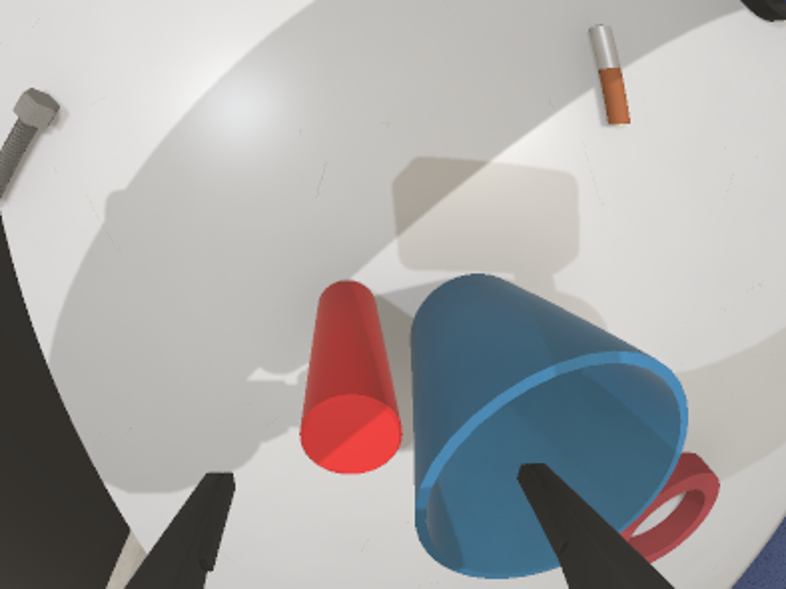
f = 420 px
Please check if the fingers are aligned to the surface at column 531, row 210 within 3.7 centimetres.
Nope

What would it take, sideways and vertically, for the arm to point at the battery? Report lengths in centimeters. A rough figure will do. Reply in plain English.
The move is 10 centimetres right and 12 centimetres up.

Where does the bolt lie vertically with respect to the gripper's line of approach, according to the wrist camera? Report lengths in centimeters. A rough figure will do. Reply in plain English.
The bolt is 11 centimetres up.

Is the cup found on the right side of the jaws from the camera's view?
Yep

